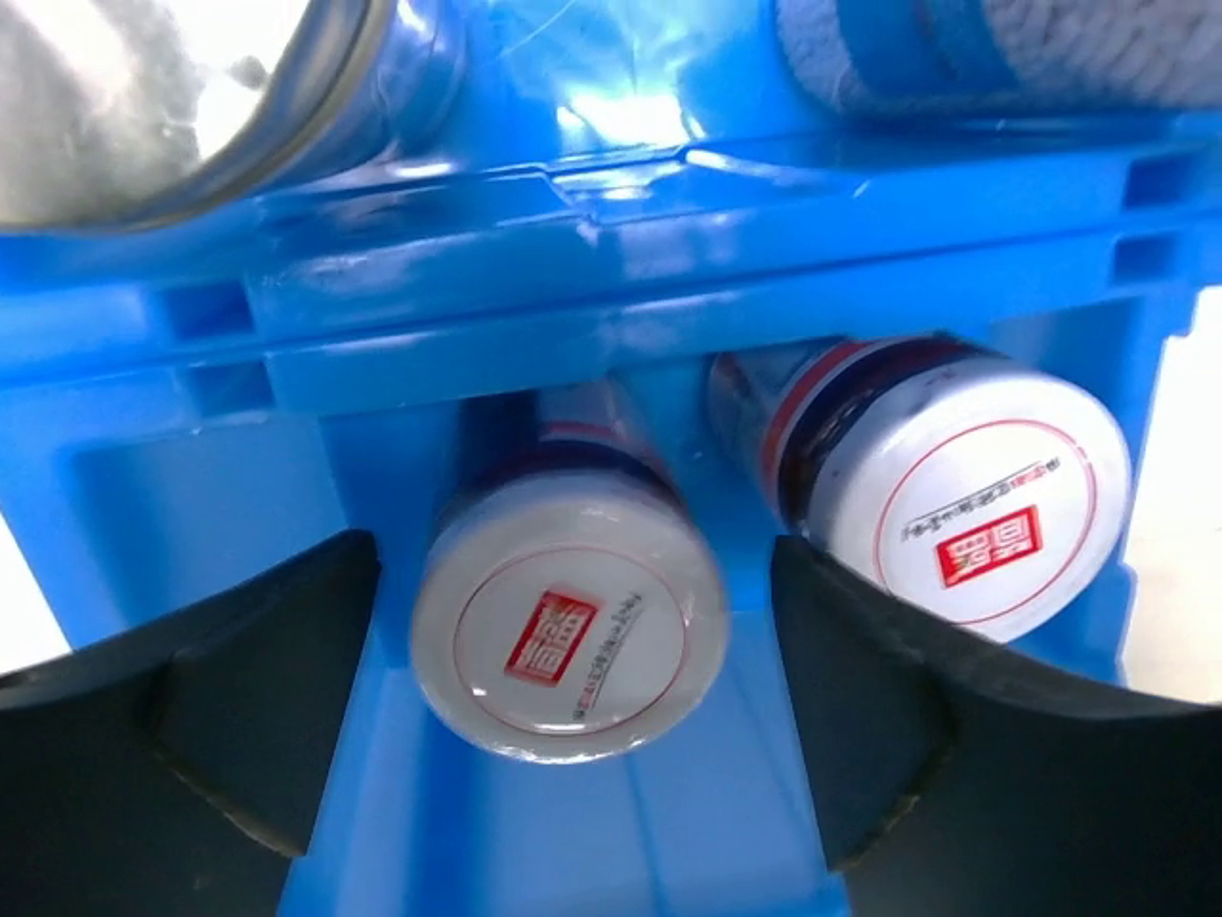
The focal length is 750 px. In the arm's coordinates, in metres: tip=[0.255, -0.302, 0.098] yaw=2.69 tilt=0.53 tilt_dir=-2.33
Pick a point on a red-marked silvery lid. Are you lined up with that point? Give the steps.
Red-marked silvery lid: pixel (568, 621)
Where the gripper would land: (569, 550)
Gap right in the image ≈ -0.003 m
Gap up in the image ≈ -0.004 m
Image right, in the arm's axes = (cos(yaw), sin(yaw)) = (cos(2.69), sin(2.69)) = (-0.900, 0.436)
Image up, in the arm's axes = (-sin(yaw), cos(yaw)) = (-0.436, -0.900)
Move = gap right · image right + gap up · image up = -0.003 · (-0.900, 0.436) + (-0.004) · (-0.436, -0.900) = (0.004, 0.002) m
New position = tip + move = (0.255, -0.302) + (0.004, 0.002) = (0.259, -0.300) m
Length of the move = √(0.004² + 0.002²) = 0.004 m
Lined up (within 0.02 m)? 0.004 < 0.02, so yes
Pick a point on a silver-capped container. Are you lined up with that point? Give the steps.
Silver-capped container: pixel (189, 96)
Where the gripper would land: (569, 550)
Gap right in the image ≈ -0.034 m
Gap up in the image ≈ 0.076 m
Image right, in the arm's axes = (cos(yaw), sin(yaw)) = (cos(2.69), sin(2.69)) = (-0.900, 0.436)
Image up, in the arm's axes = (-sin(yaw), cos(yaw)) = (-0.436, -0.900)
Move = gap right · image right + gap up · image up = -0.034 · (-0.900, 0.436) + 0.076 · (-0.436, -0.900) = (-0.003, -0.083) m
New position = tip + move = (0.255, -0.302) + (-0.003, -0.083) = (0.252, -0.385) m
Length of the move = √((-0.003)² + (-0.083)²) = 0.083 m
Lined up (within 0.02 m)? 0.083 ≥ 0.02, so no
